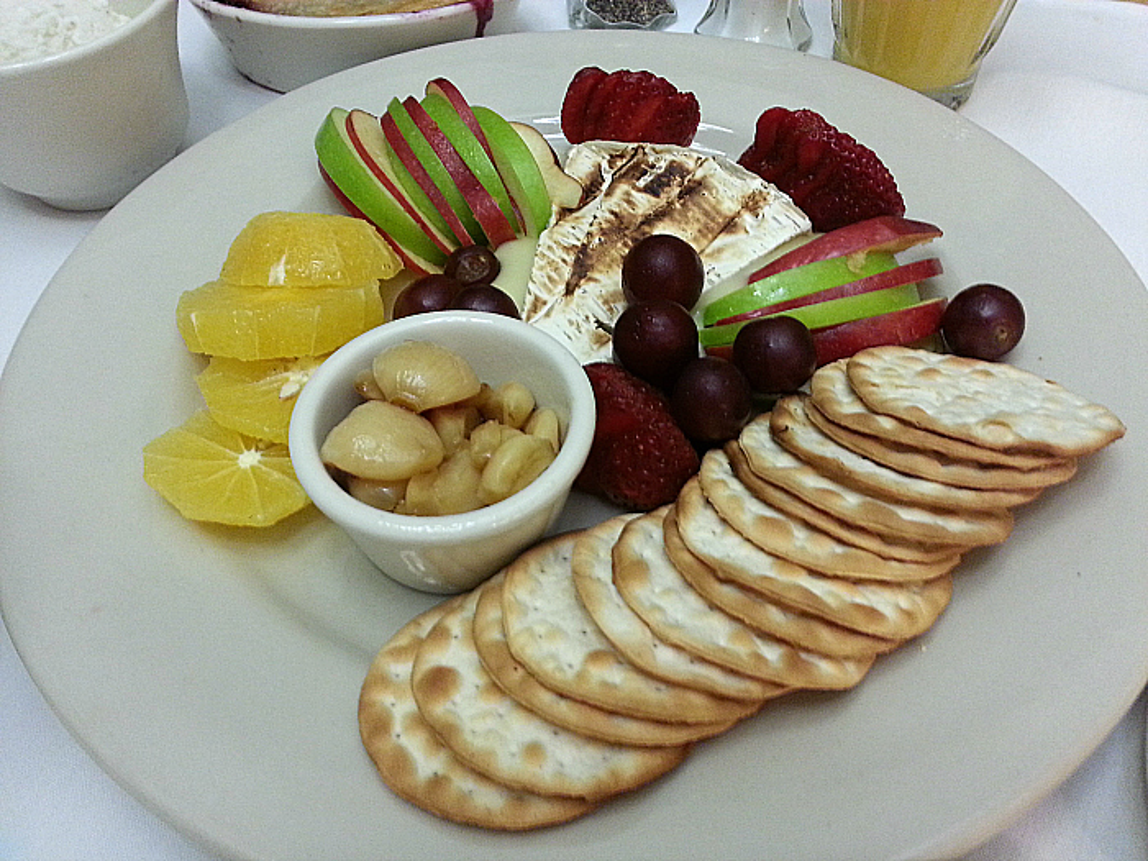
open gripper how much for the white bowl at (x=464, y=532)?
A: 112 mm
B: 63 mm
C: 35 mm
B
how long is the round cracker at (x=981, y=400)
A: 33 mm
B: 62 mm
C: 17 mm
B
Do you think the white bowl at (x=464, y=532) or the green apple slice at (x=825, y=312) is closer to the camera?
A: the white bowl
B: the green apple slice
A
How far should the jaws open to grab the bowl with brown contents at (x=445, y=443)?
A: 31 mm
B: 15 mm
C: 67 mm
C
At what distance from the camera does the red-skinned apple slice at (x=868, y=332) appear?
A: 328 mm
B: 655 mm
A
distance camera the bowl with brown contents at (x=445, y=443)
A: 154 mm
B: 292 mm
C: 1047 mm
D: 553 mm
B
